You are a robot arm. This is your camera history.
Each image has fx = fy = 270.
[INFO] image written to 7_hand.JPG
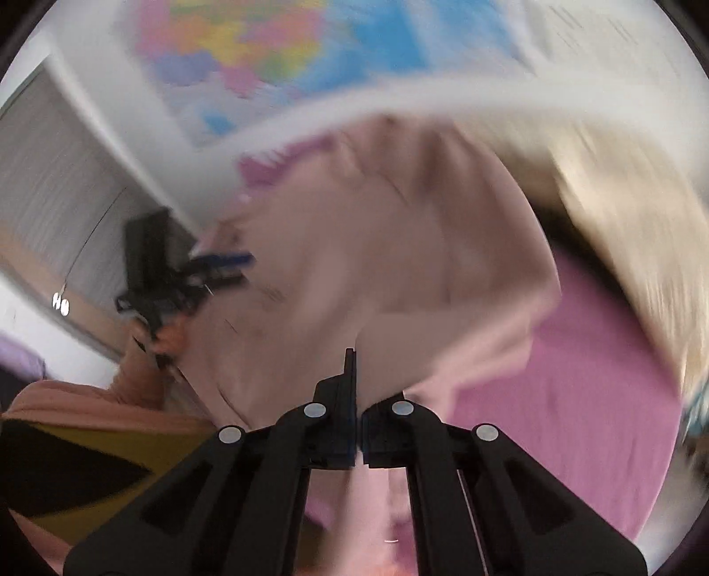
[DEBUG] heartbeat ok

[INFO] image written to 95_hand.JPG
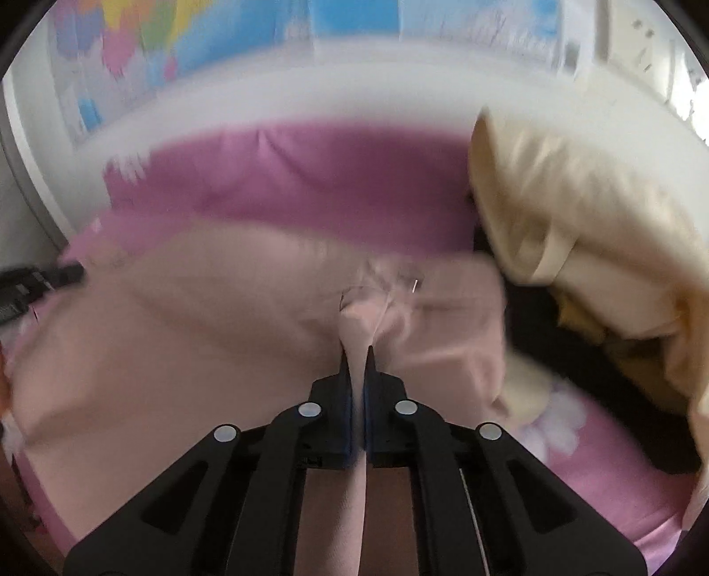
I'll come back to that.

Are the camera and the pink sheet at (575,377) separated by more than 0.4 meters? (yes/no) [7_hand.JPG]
no
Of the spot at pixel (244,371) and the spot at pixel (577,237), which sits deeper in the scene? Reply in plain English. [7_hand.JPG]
the spot at pixel (244,371)
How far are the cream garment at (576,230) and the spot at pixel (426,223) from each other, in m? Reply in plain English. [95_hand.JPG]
Around 0.146 meters.
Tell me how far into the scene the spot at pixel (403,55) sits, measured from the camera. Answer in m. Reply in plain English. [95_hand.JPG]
Depth: 0.153 meters.
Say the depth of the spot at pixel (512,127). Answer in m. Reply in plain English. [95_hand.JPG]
Roughly 0.107 meters from the viewpoint.
